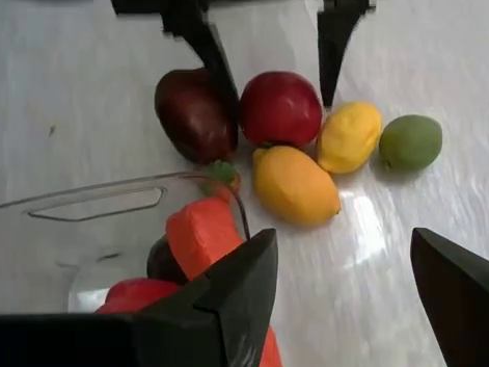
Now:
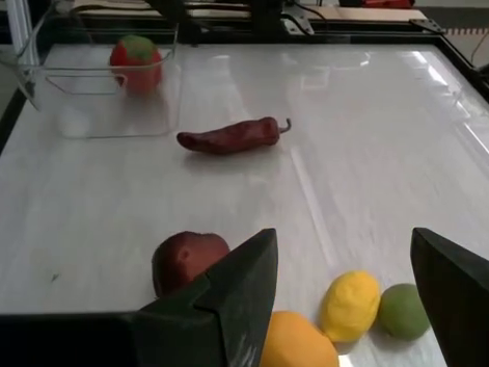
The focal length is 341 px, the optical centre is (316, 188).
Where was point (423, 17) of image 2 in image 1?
out of view
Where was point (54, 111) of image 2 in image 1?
out of view
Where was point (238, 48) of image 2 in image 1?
out of view
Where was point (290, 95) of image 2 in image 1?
out of view
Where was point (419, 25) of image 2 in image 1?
out of view
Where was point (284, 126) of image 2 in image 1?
out of view
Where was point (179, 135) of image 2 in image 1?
out of view
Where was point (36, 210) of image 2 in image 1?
[14, 61]
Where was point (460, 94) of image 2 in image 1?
out of view
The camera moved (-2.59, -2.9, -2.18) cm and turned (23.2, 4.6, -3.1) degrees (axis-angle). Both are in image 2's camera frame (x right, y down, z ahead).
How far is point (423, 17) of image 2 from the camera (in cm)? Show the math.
Same point in image 1: out of view, so can't triangulate
Estimated depth ~ 82.5 cm
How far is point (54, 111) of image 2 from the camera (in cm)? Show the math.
Same point in image 1: out of view, so can't triangulate
Estimated depth ~ 46.0 cm
